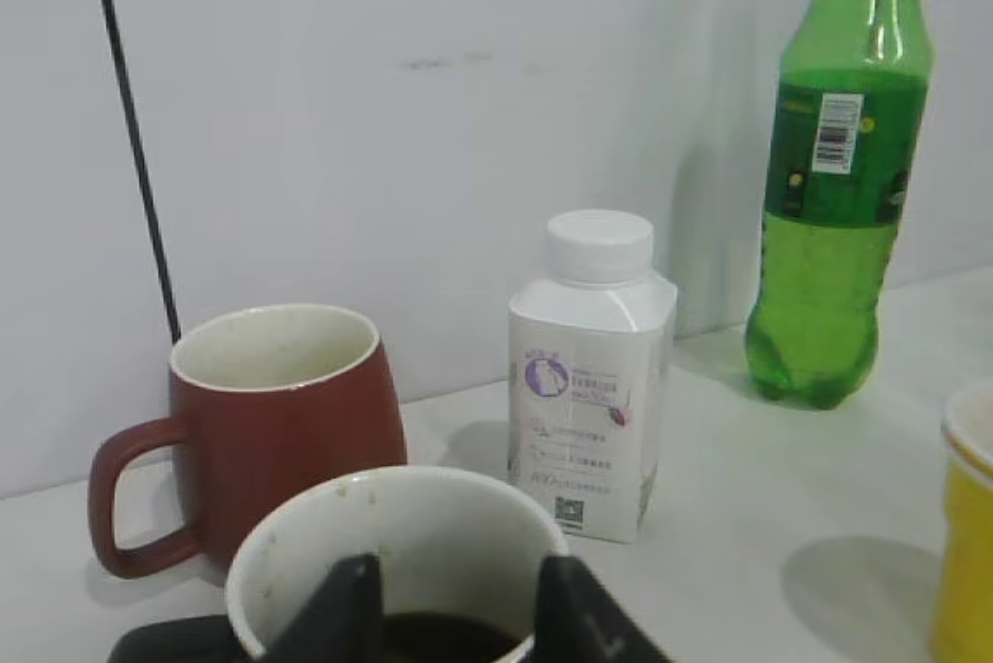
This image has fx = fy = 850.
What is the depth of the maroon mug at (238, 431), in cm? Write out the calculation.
True size ~ 11.8 cm
Edge pixels: (89, 521), (381, 346)
Size in pixels = sqrt((381 - 89)**2 + (521 - 346)**2) = 340 px
Depth = focal length * true size / size in pixels = 850 * 11.8 / 340 = 29.5 cm
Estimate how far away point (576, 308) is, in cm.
30.7
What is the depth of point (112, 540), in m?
0.301
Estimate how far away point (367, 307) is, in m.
0.427
